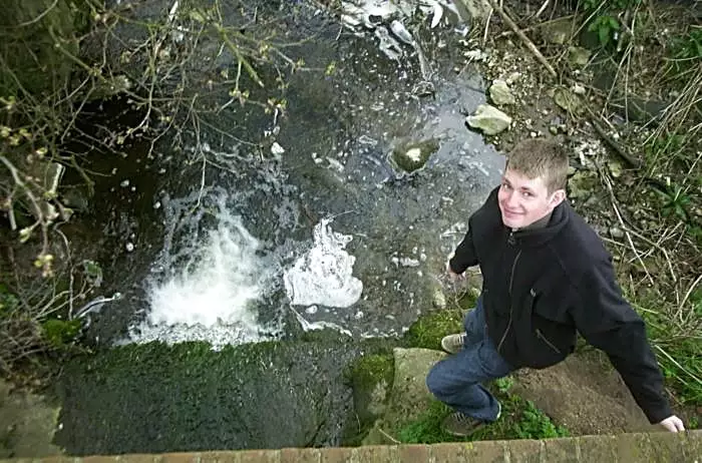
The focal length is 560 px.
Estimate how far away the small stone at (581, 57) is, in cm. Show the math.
Opposite edges: (568, 55), (591, 55)
Real size ≈ 22.1 cm
Size in the image = 591 - 568 = 23 px
Depth = focal length × real size / size in the image = 560 × 22.1 / 23 = 538.1 cm
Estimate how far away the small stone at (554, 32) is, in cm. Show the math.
Opposite edges: (540, 30), (572, 30)
Real size ≈ 32.3 cm
Size in the image = 572 - 540 = 32 px
Depth = focal length × real size / size in the image = 560 × 32.3 / 32 = 565.2 cm
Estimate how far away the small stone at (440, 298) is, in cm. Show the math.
Opposite edges: (437, 288), (441, 308)
Real size ≈ 15.5 cm
Size in the image = √((441 - 437)² + (308 - 288)²) = 20 px
Depth = focal length × real size / size in the image = 560 × 15.5 / 20 = 434.0 cm
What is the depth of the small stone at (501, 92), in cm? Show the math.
Opposite edges: (489, 96), (515, 96)
Real size ≈ 24.2 cm
Size in the image = 515 - 489 = 26 px
Depth = focal length × real size / size in the image = 560 × 24.2 / 26 = 521.2 cm
